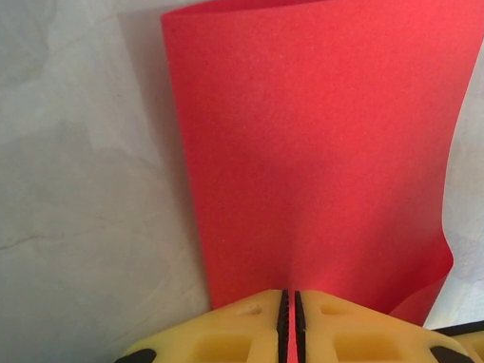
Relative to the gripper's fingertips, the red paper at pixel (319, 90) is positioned 0.6 cm right, 5.3 cm up and 0.9 cm forward.
